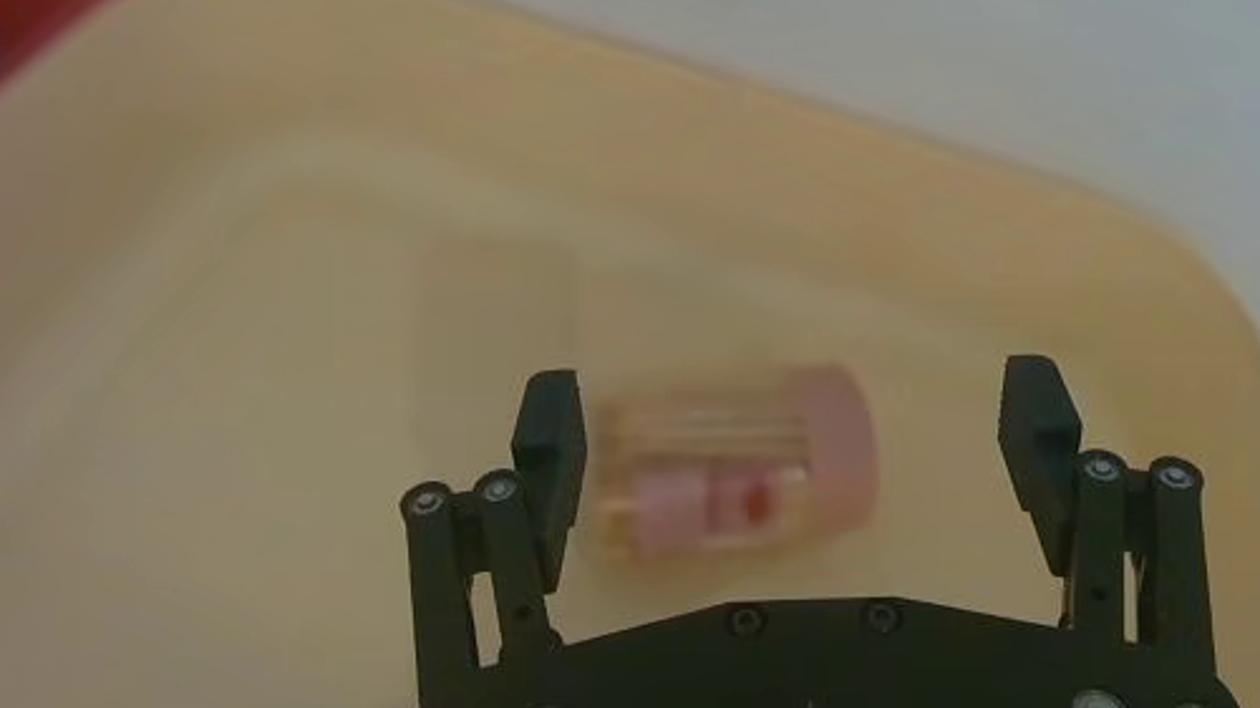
Input: How long is the small bottle from one end to the other, in cm? Round it. Number only.
Output: 8
Input: Across, is the small bottle bigger than 9 centimetres? True or false?
Output: False
Input: distance camera the small bottle
[cm] Round it. Number only.
Output: 28
